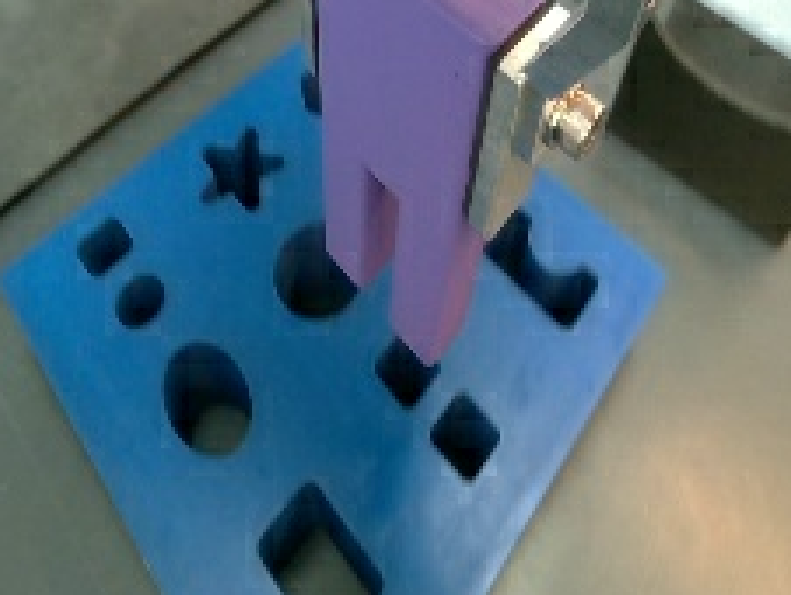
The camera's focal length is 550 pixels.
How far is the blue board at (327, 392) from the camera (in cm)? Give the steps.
Actual span ≈ 23.6 cm
Edges: (58, 235), (532, 512)
Apparent span = √((532 − 58)² + (512 − 235)²) = 549 px
Depth = focal length × actual span / apparent span = 550 × 23.6 / 549 = 23.6 cm
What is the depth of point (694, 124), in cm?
33.3
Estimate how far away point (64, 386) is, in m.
0.23
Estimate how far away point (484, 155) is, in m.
0.12
